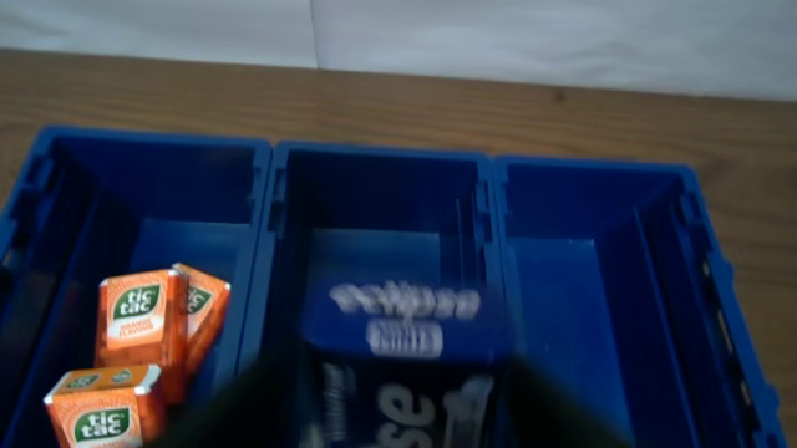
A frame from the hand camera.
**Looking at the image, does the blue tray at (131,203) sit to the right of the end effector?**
no

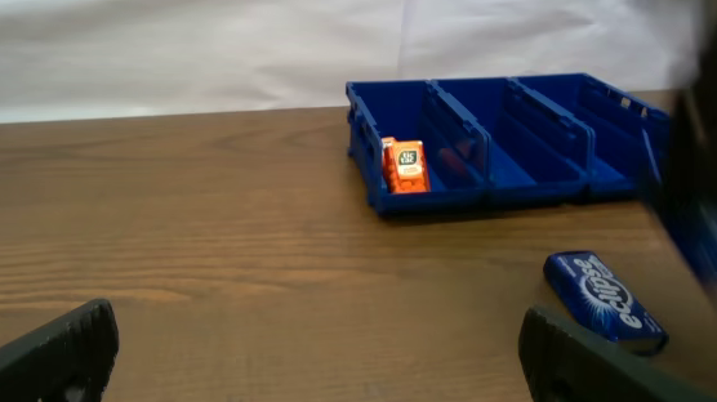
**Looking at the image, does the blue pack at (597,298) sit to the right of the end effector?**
yes

